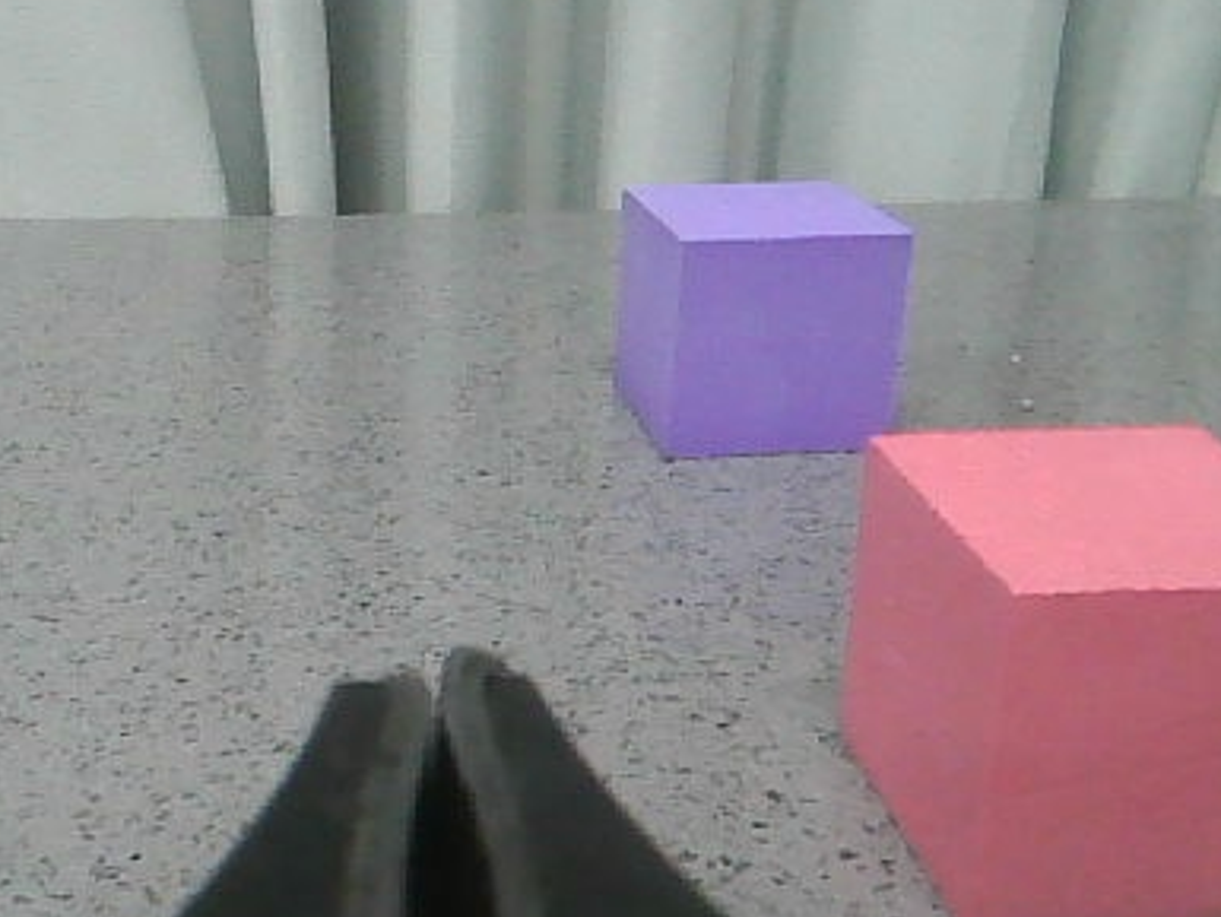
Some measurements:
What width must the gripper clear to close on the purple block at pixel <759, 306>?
8 centimetres or so.
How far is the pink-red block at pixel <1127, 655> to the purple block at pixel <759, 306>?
Roughly 19 centimetres in a straight line.
